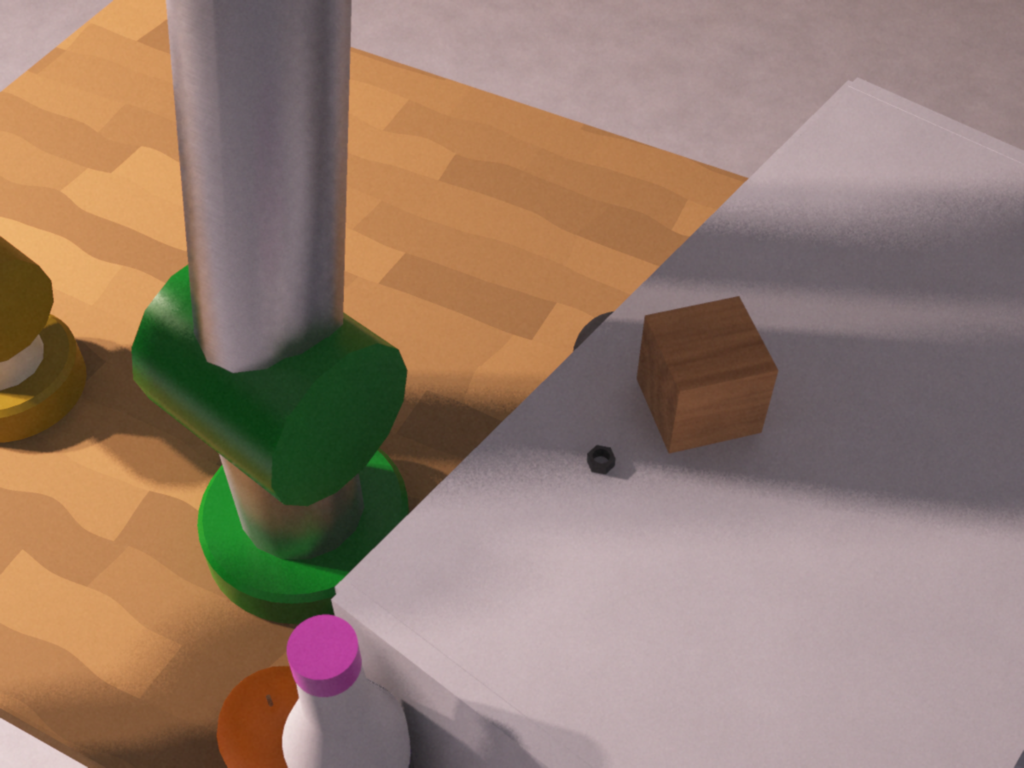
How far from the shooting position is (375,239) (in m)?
0.995

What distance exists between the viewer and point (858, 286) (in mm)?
709

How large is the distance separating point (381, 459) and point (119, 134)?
1.491ft

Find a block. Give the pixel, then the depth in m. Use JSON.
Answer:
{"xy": [705, 374], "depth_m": 0.601}

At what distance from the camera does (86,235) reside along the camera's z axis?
99.7 cm

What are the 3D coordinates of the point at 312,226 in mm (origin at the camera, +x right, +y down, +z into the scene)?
(-94, -75, 581)

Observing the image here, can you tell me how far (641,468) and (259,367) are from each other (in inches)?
7.98

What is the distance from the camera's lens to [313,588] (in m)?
0.755

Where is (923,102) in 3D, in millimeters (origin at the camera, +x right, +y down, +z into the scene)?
(738, -504, 2198)

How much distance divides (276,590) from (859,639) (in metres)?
0.359

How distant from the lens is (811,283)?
0.711 metres

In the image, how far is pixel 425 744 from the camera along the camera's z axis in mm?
633

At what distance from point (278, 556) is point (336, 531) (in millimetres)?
41

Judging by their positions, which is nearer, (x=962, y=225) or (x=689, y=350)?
(x=689, y=350)

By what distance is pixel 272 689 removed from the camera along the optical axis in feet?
2.242

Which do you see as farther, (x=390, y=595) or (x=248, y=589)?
(x=248, y=589)

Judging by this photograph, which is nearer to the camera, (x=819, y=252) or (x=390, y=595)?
(x=390, y=595)

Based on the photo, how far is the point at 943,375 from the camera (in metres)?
0.668
